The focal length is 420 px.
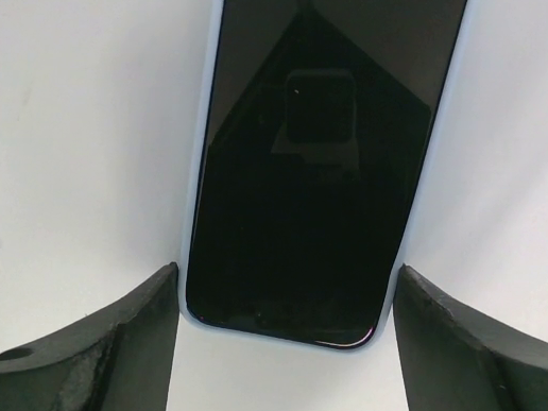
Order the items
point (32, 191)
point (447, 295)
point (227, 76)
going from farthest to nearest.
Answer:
point (32, 191), point (227, 76), point (447, 295)

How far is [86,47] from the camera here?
0.444 feet

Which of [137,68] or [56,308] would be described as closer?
[137,68]

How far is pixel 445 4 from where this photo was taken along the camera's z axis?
121 millimetres

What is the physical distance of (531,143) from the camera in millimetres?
137

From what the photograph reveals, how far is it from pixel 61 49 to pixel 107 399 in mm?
108

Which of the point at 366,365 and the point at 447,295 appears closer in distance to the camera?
the point at 447,295

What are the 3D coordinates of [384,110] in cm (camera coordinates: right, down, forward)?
(3.4, -2.9, 12.7)

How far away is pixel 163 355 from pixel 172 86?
83 mm

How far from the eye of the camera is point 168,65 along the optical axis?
13.6 cm

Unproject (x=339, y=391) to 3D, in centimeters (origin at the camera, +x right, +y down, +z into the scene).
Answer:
(2.7, 7.6, 16.4)

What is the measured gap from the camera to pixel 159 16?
0.132 m

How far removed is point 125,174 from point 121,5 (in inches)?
2.07

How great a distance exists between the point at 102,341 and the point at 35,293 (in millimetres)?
93

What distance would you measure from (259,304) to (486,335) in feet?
0.252

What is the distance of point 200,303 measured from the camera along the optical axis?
5.57 inches

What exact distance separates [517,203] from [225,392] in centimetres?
13.3

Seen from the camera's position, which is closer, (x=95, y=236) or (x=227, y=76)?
(x=227, y=76)

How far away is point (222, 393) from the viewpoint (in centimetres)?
16.6

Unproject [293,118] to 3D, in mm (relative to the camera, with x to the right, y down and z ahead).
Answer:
(6, -26, 128)

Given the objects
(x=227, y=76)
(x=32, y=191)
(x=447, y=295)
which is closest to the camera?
(x=447, y=295)

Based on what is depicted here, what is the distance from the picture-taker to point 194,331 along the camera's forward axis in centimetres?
15.9

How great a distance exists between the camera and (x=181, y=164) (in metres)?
0.143
